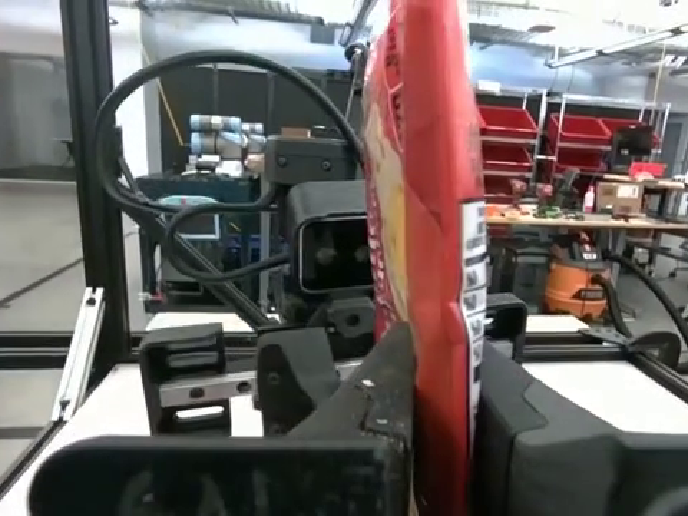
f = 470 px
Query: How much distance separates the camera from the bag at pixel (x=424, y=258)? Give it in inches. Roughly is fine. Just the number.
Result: 3
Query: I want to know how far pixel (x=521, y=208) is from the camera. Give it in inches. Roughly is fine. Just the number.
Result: 122
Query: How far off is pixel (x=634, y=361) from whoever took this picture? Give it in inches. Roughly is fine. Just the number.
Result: 25
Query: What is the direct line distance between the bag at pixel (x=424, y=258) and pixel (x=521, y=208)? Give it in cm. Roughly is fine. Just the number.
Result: 326
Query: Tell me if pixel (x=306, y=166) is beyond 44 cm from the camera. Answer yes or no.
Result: No.
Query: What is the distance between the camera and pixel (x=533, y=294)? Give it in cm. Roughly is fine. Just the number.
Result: 282
